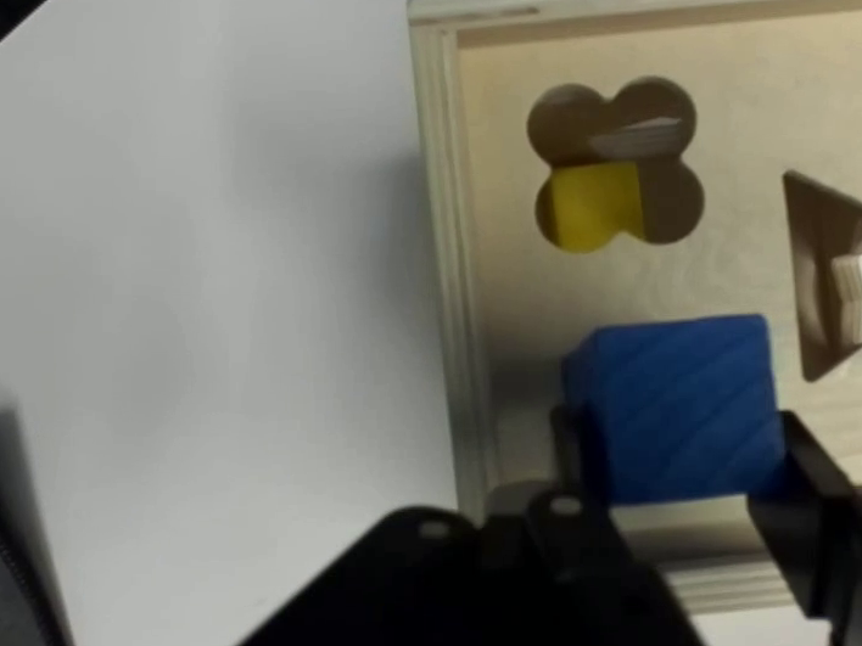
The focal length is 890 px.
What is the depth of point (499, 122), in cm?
19.8
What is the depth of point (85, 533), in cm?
32.6
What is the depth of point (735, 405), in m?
0.152
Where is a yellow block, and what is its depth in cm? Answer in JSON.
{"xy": [595, 194], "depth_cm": 20.5}
